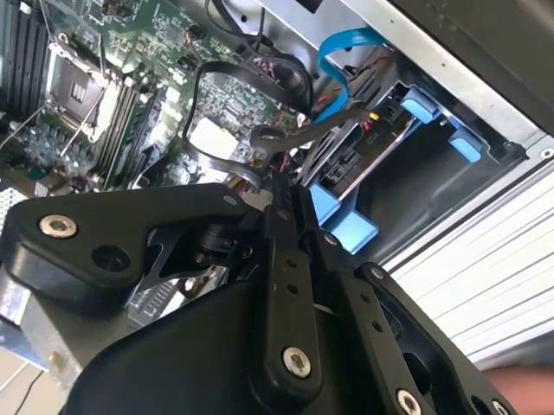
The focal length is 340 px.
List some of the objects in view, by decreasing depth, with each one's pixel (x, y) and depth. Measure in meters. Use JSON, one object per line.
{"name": "black heat sink", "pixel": [23, 37], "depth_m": 0.354}
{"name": "green motherboard", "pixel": [156, 42], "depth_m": 0.325}
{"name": "black ribbon cable", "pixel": [254, 175], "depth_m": 0.153}

